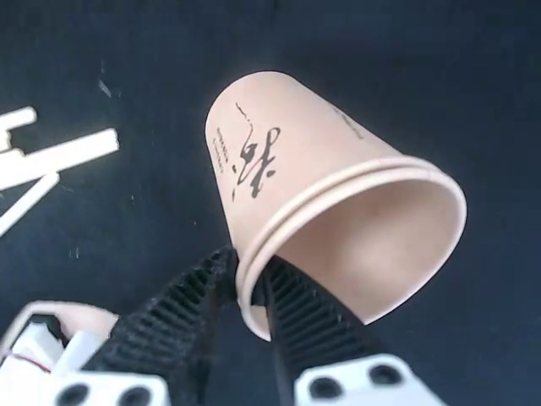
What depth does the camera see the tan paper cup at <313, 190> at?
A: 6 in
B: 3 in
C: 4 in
C
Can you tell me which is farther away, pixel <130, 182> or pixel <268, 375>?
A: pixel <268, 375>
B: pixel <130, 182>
A
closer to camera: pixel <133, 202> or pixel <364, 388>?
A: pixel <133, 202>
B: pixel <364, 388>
B
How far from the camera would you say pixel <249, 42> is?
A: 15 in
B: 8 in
B
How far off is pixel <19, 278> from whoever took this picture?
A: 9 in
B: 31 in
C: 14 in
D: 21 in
A
